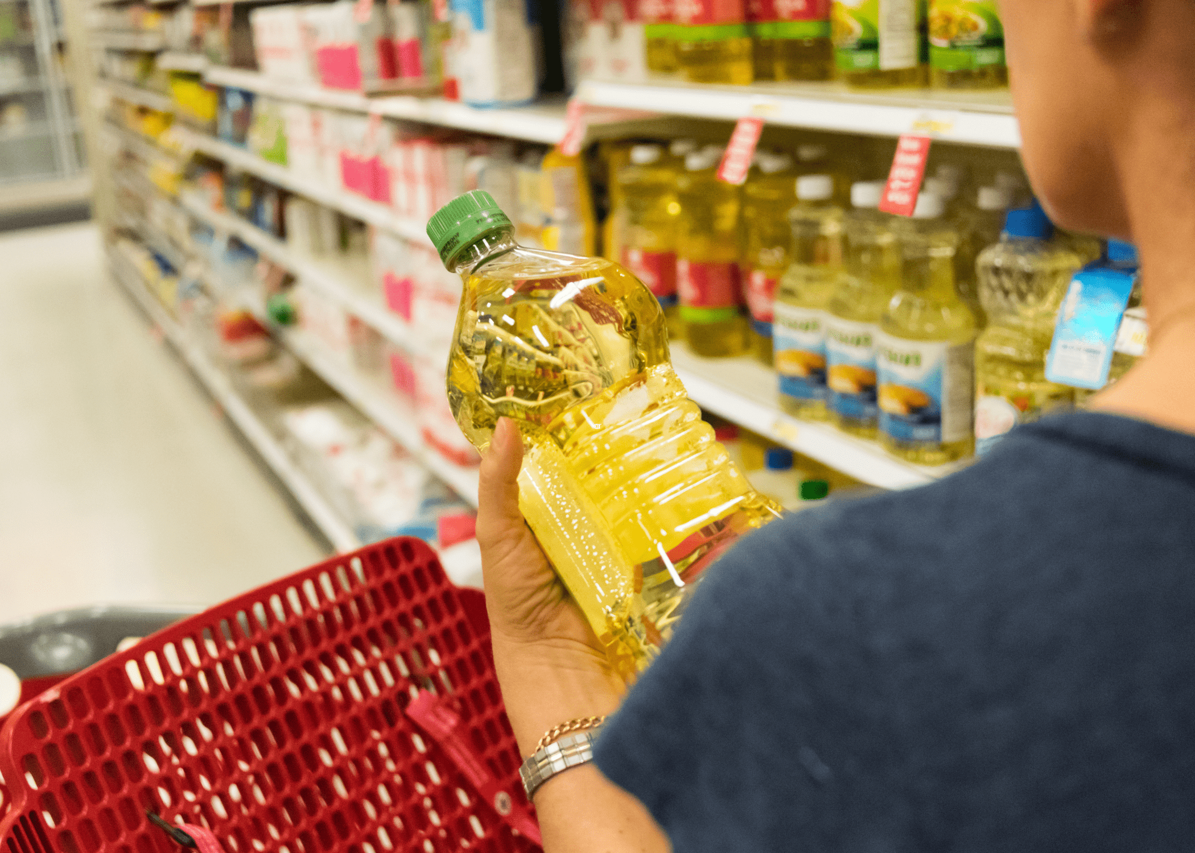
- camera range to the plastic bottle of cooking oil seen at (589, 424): 0.888 m
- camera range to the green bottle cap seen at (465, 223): 0.850 m
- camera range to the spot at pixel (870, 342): 1.187 m
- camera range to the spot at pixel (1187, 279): 0.569 m
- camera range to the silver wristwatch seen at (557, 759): 0.784 m
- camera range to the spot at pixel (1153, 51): 0.554 m
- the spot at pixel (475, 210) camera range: 0.852 m
